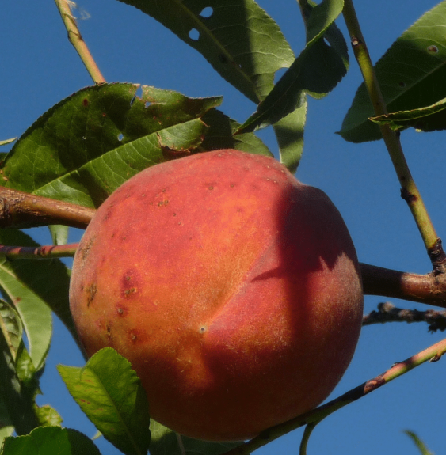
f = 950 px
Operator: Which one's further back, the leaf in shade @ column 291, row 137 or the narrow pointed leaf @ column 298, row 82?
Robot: The leaf in shade
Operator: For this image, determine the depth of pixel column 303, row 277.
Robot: Approximately 21.8cm
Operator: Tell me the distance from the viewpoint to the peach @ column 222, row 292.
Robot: Approximately 21.4cm
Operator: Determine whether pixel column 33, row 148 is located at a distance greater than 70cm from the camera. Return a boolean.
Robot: False
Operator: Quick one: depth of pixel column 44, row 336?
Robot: Approximately 31.8cm
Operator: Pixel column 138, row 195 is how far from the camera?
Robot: Approximately 23.2cm
